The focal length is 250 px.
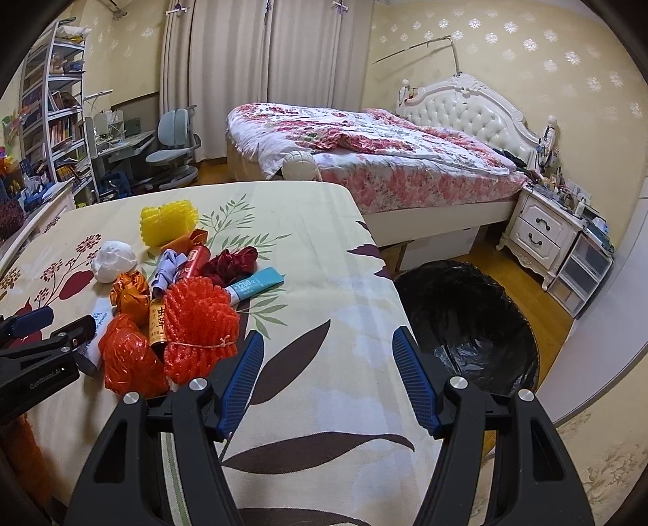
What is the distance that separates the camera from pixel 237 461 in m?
0.111

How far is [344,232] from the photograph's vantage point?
12.48 inches

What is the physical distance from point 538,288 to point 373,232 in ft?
4.532

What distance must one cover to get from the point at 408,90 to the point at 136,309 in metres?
3.260

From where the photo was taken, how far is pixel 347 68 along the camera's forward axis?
7.701 feet

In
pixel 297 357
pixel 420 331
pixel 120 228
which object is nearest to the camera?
pixel 297 357

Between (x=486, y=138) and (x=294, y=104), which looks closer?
(x=486, y=138)

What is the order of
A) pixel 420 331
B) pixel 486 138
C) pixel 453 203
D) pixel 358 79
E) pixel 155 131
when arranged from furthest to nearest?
pixel 358 79, pixel 155 131, pixel 486 138, pixel 453 203, pixel 420 331

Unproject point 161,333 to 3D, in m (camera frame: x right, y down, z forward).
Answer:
(-0.120, 0.044, 0.147)

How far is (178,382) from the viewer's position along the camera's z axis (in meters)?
0.116

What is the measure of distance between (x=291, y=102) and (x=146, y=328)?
3053 mm

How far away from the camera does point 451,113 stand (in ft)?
6.078

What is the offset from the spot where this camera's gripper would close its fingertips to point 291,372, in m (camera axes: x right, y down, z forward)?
(-0.027, 0.035, 0.037)

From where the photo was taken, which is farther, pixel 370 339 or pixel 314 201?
pixel 314 201

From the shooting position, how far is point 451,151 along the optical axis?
1069mm

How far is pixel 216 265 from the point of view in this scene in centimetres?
21.2

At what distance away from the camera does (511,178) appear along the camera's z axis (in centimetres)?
116.0

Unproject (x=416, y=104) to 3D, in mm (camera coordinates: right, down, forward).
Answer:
(1010, -1903, 2210)

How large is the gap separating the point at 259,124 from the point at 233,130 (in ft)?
0.840

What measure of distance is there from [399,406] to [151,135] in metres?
2.830

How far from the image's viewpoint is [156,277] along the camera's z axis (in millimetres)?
172

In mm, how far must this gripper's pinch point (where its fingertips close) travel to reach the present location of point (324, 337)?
67

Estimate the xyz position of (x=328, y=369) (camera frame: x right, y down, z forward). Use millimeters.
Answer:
(1, 71, 173)

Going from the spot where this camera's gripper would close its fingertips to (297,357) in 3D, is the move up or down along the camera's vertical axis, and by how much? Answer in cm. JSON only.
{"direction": "down", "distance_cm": 2.7}

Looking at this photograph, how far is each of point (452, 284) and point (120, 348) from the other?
0.447 m

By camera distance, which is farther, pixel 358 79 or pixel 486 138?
pixel 358 79

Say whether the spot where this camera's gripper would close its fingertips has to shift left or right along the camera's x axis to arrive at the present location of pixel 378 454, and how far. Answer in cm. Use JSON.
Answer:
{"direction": "right", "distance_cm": 3.2}
